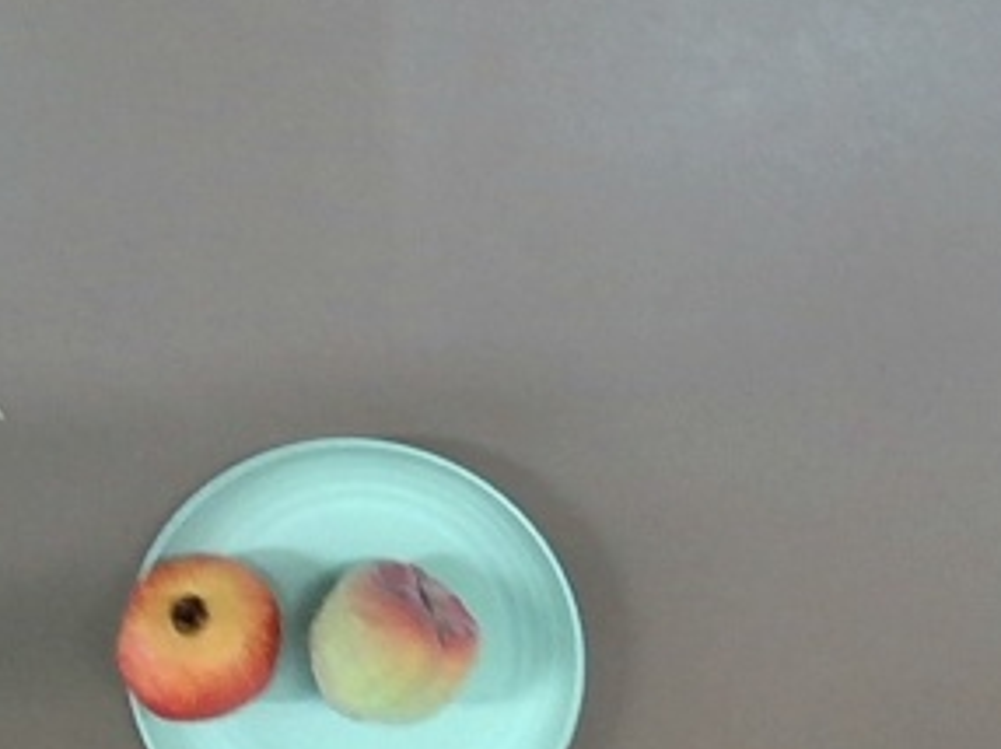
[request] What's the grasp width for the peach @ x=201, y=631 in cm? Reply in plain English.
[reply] The peach @ x=201, y=631 measures 7 cm across.
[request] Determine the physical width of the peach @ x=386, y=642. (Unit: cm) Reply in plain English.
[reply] The span of the peach @ x=386, y=642 from edge to edge is 8 cm.
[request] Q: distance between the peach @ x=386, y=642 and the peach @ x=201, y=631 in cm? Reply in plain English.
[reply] The distance of the peach @ x=386, y=642 from the peach @ x=201, y=631 is about 8 cm.
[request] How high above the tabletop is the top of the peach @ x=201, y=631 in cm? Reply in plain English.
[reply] The top of the peach @ x=201, y=631 is 7 cm above the tabletop.
